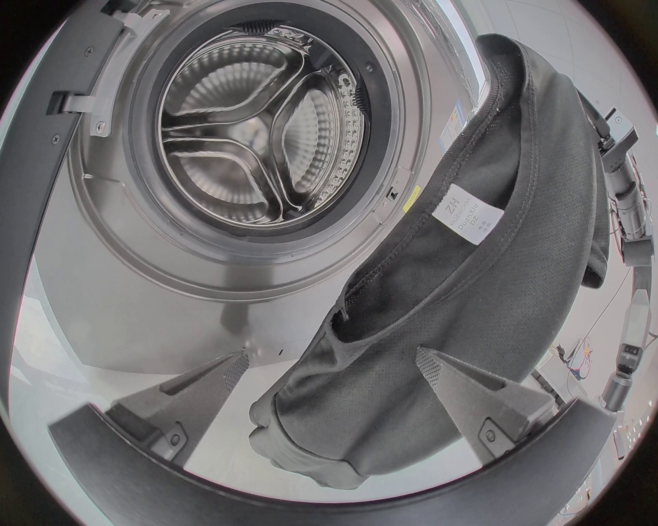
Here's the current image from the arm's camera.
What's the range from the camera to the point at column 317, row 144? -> 45.6 cm.
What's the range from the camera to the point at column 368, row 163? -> 25.5 cm.
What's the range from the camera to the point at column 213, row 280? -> 21.2 cm.
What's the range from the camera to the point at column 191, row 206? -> 18.7 cm.
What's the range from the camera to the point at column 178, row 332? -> 20.7 cm.
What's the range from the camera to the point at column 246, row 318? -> 26.4 cm.
